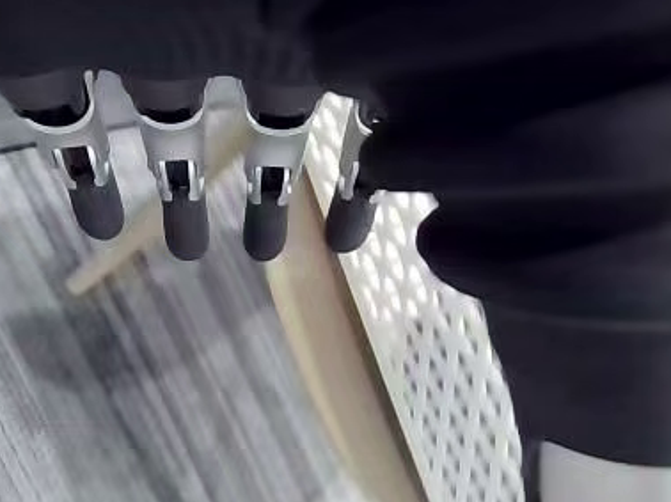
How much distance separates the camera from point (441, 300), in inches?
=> Maybe 8.5in.
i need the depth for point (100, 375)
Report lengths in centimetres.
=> About 54.4cm from the camera.
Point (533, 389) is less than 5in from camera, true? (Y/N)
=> Y
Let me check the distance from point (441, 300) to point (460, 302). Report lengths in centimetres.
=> Approximately 0.8cm.
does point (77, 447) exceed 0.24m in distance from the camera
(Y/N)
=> Y
